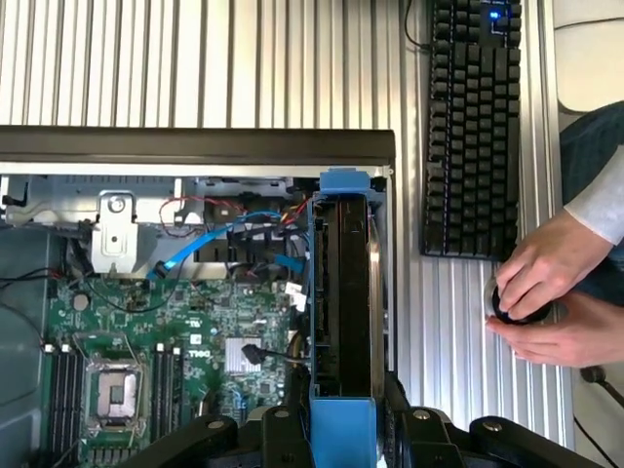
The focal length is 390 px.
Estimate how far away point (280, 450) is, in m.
0.083
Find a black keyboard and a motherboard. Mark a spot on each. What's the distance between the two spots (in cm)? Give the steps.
Black keyboard: pixel (473, 153), depth ≈ 49.7 cm
Motherboard: pixel (143, 355), depth ≈ 47.9 cm
Gap across the image ≈ 49.4 cm
Depth gap = 49.7 - 47.9 = 1.8 cm
Straight-line distance = sqrt(gap across the image^2 + depth gap^2) = sqrt(49.4^2 + 1.8^2) = 49.4 cm
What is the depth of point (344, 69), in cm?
54.1
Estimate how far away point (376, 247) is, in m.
0.125
